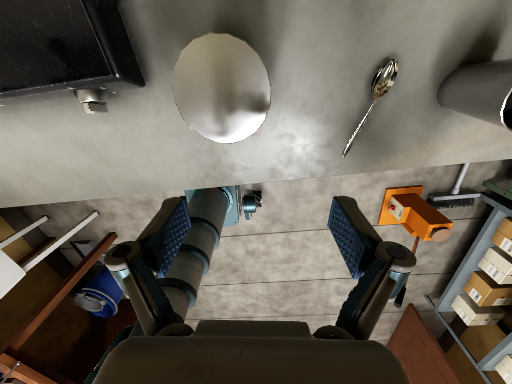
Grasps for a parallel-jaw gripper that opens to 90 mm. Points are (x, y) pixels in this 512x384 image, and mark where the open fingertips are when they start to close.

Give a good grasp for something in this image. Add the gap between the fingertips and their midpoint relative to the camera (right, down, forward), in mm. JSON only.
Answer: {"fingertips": [[359, 103], [376, 109]], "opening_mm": 28, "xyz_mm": [163, -124, 287]}

